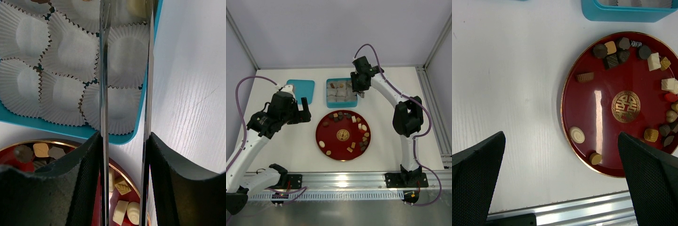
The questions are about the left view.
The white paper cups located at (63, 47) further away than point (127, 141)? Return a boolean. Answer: true
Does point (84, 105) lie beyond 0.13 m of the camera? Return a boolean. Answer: true
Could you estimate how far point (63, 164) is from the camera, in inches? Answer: That's 3.3 in.
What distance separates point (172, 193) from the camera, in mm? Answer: I'd say 65 mm.
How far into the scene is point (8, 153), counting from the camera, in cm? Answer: 29.5 cm or so.
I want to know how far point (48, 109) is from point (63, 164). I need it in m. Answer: The distance is about 0.178 m.
